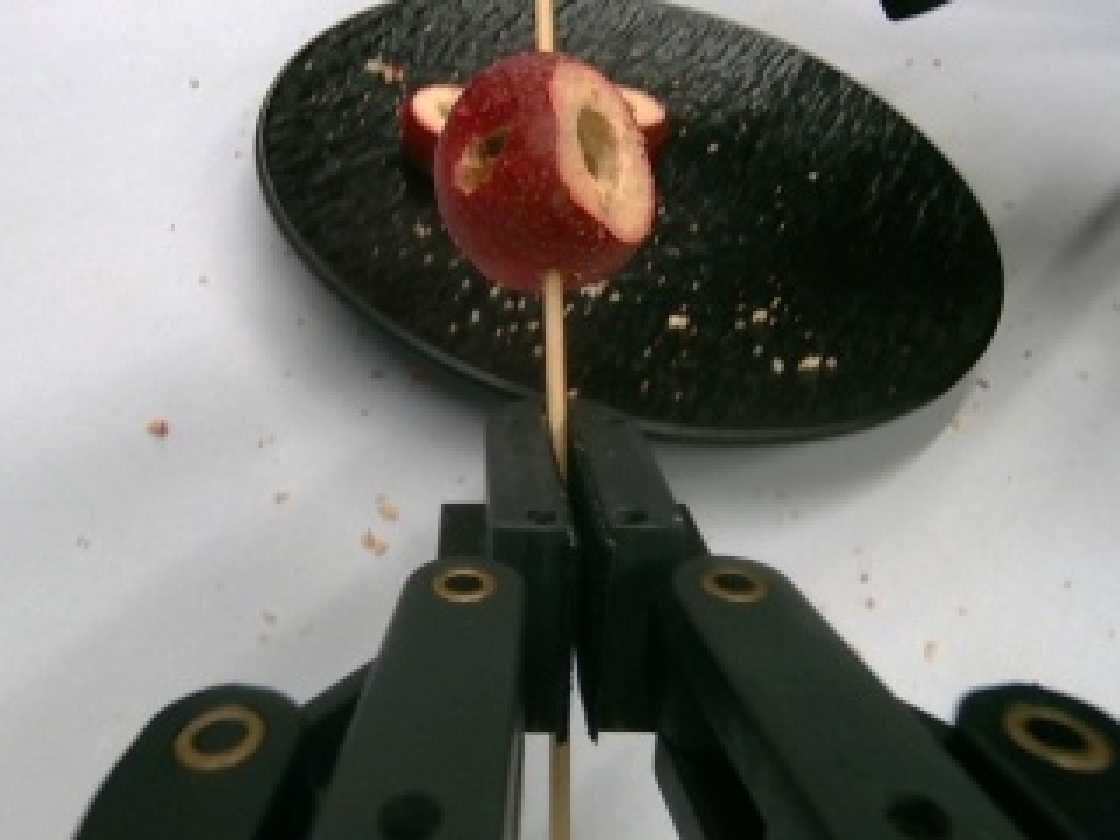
The width across the red cored fruit seen at (544, 190) works out to 25 millimetres.
Checking the black round plate seen at (799, 313) against the red cored fruit seen at (544, 190), the one with less depth is the red cored fruit.
